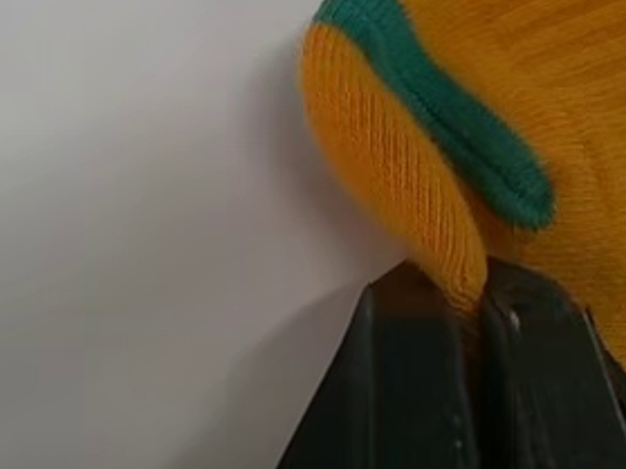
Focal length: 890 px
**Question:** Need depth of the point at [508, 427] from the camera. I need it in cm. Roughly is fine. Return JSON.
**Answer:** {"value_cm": 7}

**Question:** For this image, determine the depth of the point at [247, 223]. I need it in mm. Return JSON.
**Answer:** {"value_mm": 105}

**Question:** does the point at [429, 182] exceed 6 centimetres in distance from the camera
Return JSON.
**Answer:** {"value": true}

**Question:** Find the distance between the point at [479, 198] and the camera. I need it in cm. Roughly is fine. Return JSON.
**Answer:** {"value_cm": 10}

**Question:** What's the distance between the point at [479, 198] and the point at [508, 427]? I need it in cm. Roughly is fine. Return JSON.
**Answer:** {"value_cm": 3}

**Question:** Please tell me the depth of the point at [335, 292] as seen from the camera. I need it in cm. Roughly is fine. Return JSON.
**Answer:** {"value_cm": 10}

